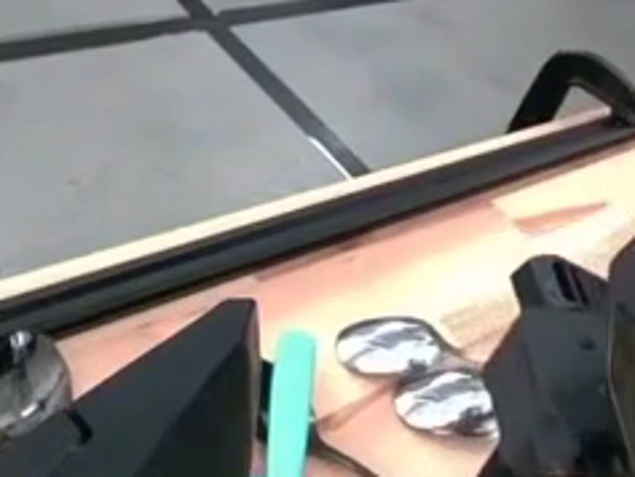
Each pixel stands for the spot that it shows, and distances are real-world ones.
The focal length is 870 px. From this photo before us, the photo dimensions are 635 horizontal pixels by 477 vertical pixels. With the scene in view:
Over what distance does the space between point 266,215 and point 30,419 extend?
0.609 feet

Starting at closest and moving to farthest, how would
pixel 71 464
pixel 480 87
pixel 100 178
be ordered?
pixel 71 464 < pixel 100 178 < pixel 480 87

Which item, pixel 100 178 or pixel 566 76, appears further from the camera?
pixel 100 178

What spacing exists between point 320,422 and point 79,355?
12.0 cm

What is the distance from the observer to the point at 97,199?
5.476 feet

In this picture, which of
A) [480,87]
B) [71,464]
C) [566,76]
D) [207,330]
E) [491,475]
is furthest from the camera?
[480,87]

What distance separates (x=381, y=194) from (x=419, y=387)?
0.464 feet

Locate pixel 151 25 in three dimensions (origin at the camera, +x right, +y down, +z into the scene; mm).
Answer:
(-411, -531, 2152)

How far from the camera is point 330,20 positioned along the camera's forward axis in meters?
2.426

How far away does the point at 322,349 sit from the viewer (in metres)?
0.466

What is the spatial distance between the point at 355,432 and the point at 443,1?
8.105 feet

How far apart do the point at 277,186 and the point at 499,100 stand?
85.0cm

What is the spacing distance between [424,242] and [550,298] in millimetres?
204

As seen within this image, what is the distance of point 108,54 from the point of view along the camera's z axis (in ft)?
6.593

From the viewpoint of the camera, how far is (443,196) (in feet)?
1.890

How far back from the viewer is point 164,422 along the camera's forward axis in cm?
7.4

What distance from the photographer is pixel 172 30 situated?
7.085 ft

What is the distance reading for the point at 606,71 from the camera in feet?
2.305

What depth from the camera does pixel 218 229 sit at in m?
0.485

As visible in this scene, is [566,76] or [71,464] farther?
[566,76]

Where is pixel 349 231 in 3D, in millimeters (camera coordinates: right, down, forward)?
(20, -5, 527)

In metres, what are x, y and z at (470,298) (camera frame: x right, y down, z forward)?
(0.093, 0.036, 0.526)

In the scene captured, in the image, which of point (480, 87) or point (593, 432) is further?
point (480, 87)
